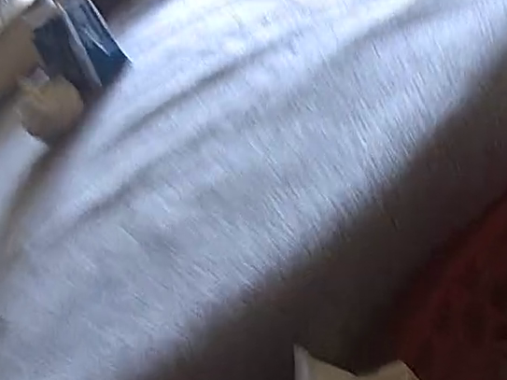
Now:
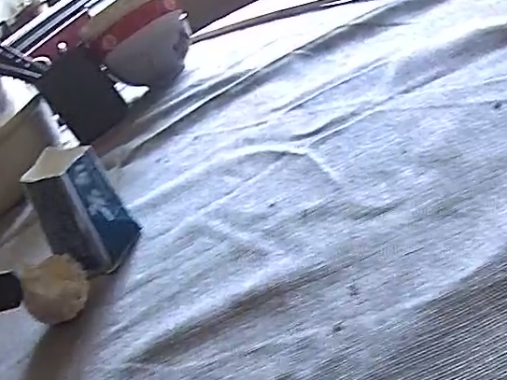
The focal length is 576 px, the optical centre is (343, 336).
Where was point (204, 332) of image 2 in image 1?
[171, 105]
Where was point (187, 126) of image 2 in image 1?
out of view
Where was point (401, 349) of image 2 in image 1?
[320, 70]
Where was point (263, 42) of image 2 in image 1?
out of view
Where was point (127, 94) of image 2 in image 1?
out of view
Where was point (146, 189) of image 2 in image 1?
[137, 40]
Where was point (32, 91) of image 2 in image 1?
out of view
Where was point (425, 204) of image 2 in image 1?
out of view
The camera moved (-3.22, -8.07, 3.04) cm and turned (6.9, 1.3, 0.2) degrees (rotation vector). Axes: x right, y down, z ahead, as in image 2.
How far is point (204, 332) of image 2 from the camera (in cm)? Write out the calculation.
In image 1: (171, 105)
Lens distortion: too large to triangulate
Estimated depth ≈ 24.0 cm
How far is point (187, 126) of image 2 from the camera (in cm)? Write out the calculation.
In image 1: out of view, so can't triangulate
Estimated depth ≈ 43.8 cm
